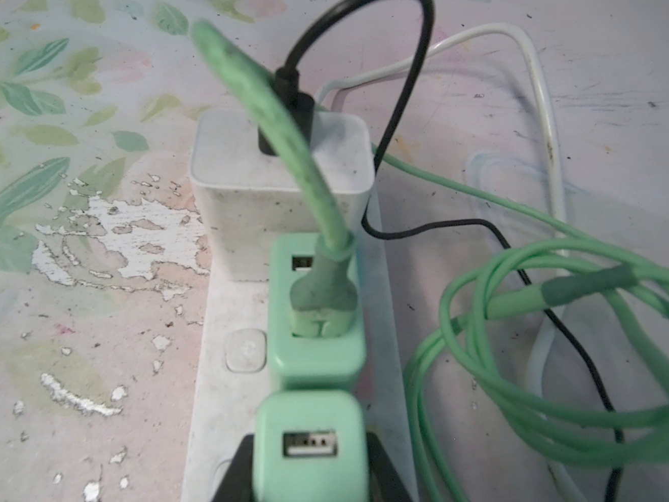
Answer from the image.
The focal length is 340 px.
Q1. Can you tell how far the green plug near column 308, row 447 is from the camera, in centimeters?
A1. 7.6 centimetres.

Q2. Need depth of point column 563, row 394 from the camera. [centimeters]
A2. 16.7 centimetres.

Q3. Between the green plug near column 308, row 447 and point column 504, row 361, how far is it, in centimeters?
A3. 12.9 centimetres.

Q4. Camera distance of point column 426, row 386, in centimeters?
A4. 16.1 centimetres.

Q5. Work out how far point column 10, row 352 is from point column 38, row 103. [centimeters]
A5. 16.8 centimetres.

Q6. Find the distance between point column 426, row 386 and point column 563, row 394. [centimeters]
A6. 6.4 centimetres.

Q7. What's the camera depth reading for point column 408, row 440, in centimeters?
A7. 12.2 centimetres.

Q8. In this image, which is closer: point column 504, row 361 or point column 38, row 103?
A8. Point column 504, row 361.

